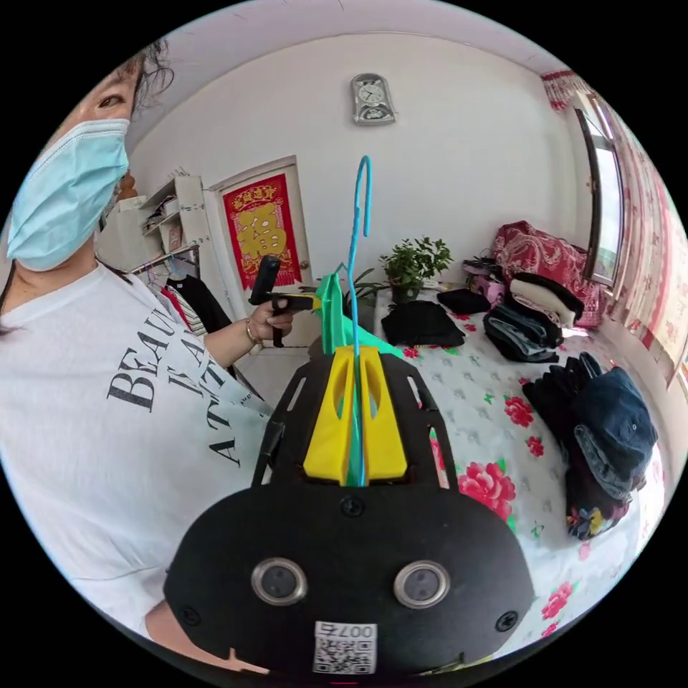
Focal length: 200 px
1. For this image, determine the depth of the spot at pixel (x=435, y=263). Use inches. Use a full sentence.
The spot at pixel (x=435, y=263) lies at roughly 44.1 inches from the camera.
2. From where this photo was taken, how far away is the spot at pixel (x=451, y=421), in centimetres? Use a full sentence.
Seen from the camera, the spot at pixel (x=451, y=421) lies at a depth of 56.7 centimetres.
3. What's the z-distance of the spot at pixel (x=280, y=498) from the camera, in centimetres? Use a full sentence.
The spot at pixel (x=280, y=498) lies at roughly 4.6 centimetres from the camera.
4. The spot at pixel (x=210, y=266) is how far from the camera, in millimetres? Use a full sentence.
Looking through the camera, the spot at pixel (x=210, y=266) is about 1638 millimetres away.
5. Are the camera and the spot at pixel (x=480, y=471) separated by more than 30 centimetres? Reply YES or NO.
YES.
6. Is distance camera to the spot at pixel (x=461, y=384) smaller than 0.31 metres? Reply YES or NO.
NO.
